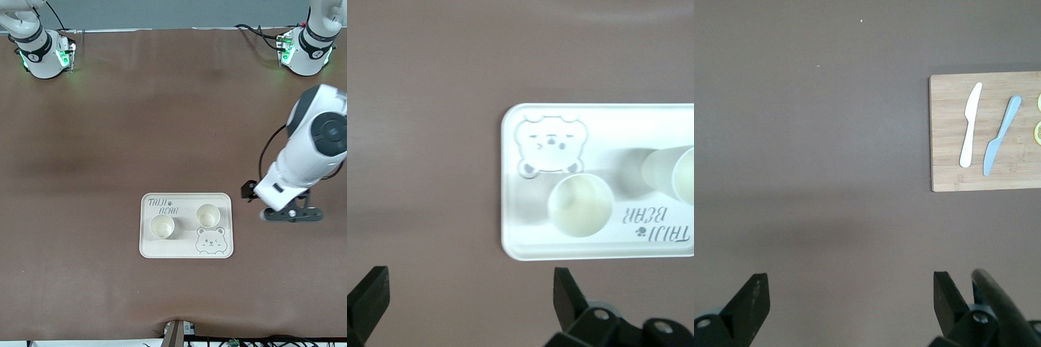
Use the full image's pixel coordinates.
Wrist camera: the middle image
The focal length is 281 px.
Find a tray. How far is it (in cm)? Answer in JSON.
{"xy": [522, 231], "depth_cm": 40.7}
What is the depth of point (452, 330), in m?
0.426
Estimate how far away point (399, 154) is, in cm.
39.2
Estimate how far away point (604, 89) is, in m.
0.389
